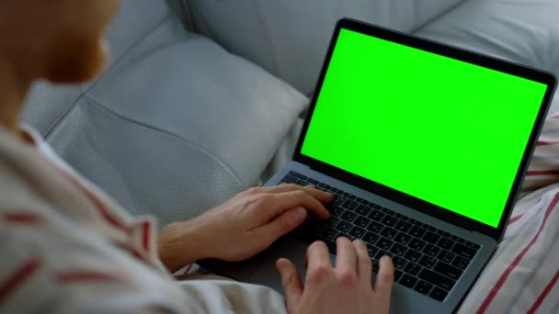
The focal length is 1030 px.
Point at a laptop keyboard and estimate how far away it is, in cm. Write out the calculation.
Location: (391, 239)
Endpoints: (280, 182), (462, 272)
Size in pixels = sqrt((462 - 280)^2 + (272 - 182)^2) = 203 px
Physical size ≈ 25.1 cm
Depth = focal length * physical size / size in pixels = 1030 * 25.1 / 203 = 127.4 cm
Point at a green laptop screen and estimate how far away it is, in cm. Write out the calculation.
Location: (424, 123)
Endpoints: (321, 92), (521, 154)
Size in pixels = sqrt((521 - 321)^2 + (154 - 92)^2) = 209 px
Physical size ≈ 26.9 cm
Depth = focal length * physical size / size in pixels = 1030 * 26.9 / 209 = 132.6 cm
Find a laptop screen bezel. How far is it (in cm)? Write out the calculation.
Location: (453, 55)
Endpoints: (315, 88), (530, 156)
Size in pixels = sqrt((530 - 315)^2 + (156 - 88)^2) = 225 px
Physical size ≈ 28.6 cm
Depth = focal length * physical size / size in pixels = 1030 * 28.6 / 225 = 130.9 cm
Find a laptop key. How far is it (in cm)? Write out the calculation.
Location: (437, 279)
Endpoints: (419, 273), (453, 285)
Size in pixels = sqrt((453 - 419)^2 + (285 - 273)^2) = 36 px
Physical size ≈ 4.3 cm
Depth = focal length * physical size / size in pixels = 1030 * 4.3 / 36 = 123.0 cm
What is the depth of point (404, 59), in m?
1.321
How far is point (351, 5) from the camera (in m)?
1.723
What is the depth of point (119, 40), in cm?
153.5
